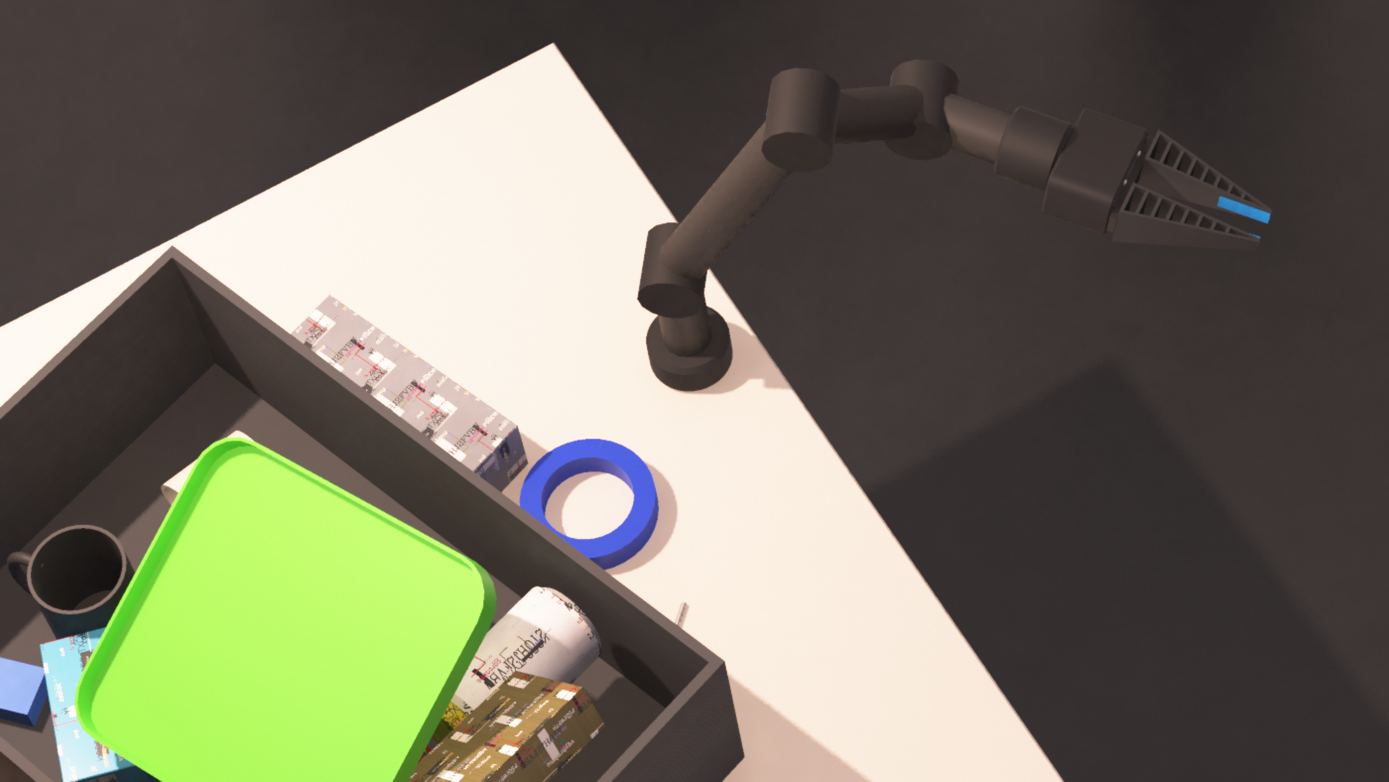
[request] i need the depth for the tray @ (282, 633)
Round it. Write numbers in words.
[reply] Two hundred eighty-two centimetres.
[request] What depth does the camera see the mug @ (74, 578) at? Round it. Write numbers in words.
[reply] Three hundred two centimetres.
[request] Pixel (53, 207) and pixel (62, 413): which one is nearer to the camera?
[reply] Pixel (62, 413).
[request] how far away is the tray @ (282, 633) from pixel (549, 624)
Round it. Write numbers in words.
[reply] Twenty centimetres.
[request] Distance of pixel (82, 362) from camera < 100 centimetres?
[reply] No.
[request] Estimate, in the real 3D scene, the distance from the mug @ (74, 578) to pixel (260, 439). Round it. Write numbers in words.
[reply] Twenty centimetres.
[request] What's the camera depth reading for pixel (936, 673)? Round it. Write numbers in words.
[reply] Two hundred ninety-five centimetres.
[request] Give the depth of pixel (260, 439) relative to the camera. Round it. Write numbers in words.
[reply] Three hundred twelve centimetres.
